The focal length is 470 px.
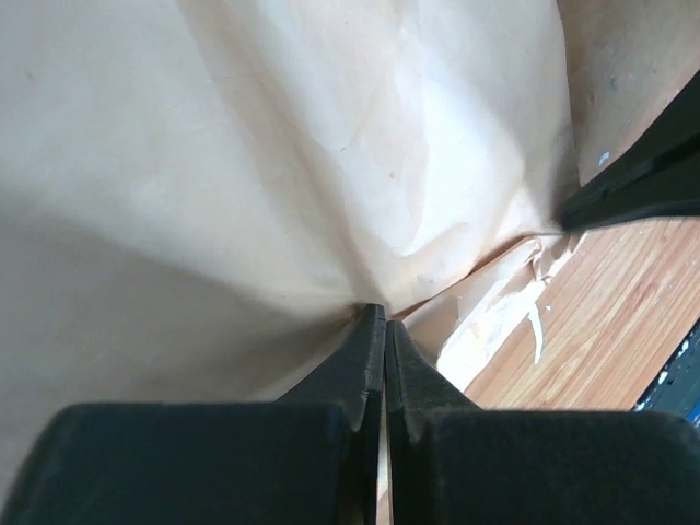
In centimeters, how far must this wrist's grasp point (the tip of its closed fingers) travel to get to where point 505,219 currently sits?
5.3

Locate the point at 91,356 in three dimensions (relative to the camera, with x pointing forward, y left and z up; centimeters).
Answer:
(11.9, 6.3, -2.3)

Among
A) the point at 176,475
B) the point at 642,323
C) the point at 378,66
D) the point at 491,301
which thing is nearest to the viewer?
the point at 176,475

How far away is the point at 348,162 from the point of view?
12.2cm

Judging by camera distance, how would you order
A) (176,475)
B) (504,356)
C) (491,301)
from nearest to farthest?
(176,475) → (491,301) → (504,356)

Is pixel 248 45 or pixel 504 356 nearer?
pixel 248 45

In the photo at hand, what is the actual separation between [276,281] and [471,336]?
0.072 m

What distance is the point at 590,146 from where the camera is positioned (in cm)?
16.0

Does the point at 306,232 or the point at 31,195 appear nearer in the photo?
the point at 31,195

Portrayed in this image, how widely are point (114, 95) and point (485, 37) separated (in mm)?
92

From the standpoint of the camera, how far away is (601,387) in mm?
224

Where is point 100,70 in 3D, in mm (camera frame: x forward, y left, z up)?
(97, 49, 38)

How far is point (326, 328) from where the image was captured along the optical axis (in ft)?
0.464

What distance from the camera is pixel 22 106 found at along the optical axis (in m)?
0.095

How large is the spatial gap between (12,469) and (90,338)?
0.132ft

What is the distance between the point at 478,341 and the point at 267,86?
0.356ft

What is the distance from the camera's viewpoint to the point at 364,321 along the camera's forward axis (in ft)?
0.441

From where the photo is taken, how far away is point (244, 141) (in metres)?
0.114

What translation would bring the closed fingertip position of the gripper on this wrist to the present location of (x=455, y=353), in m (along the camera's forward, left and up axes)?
(0.009, -0.024, -0.011)

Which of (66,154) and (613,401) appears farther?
(613,401)

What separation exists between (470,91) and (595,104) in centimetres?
5.6

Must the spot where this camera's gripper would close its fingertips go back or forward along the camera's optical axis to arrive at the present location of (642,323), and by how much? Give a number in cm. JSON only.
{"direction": "forward", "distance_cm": 6.8}

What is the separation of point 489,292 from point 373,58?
8.2cm

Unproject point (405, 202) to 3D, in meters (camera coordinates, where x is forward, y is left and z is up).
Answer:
(0.133, -0.016, 0.017)

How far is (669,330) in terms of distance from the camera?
230 mm

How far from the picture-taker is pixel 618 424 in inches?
1.29

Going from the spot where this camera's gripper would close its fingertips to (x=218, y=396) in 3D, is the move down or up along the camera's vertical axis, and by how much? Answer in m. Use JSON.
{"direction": "down", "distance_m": 0.019}
